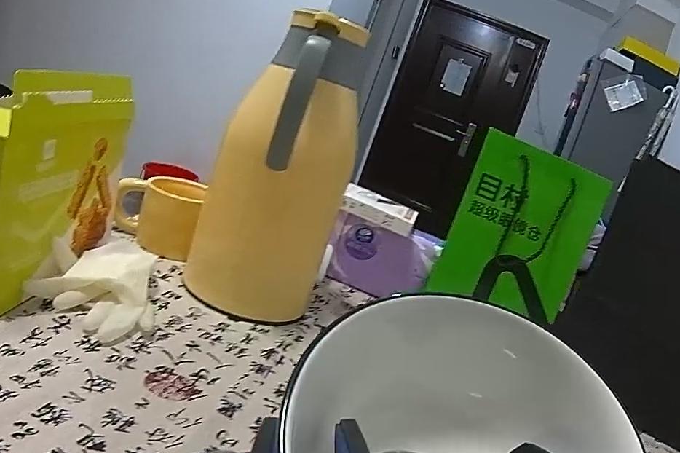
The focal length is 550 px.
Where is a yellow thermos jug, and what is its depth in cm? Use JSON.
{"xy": [284, 165], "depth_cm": 50.5}
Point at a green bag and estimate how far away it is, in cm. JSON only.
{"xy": [531, 207], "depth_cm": 65.5}
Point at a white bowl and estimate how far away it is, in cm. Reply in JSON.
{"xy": [453, 379], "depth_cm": 18.6}
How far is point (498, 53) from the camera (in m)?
4.559
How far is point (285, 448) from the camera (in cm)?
12.2
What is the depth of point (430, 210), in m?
5.093
